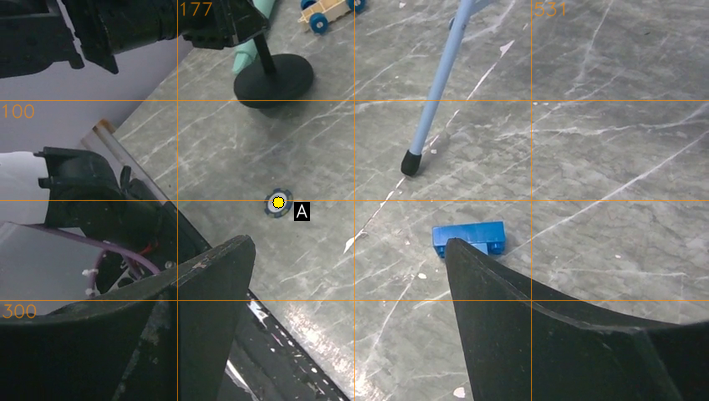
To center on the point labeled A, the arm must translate left.
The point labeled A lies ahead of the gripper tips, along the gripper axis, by twenty-one centimetres.
